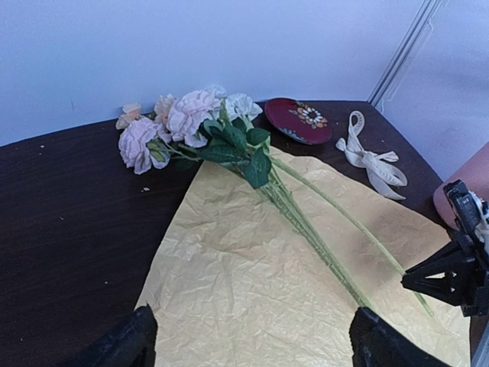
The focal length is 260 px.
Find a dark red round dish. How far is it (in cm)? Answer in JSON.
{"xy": [294, 118], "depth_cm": 54.5}
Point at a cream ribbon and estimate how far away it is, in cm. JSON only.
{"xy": [383, 173], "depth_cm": 47.4}
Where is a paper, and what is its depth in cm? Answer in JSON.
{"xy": [240, 293], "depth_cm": 28.5}
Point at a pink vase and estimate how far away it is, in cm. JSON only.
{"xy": [474, 172], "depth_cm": 40.6}
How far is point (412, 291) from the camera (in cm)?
34.4
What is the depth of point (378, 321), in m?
0.076
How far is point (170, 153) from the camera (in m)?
0.349
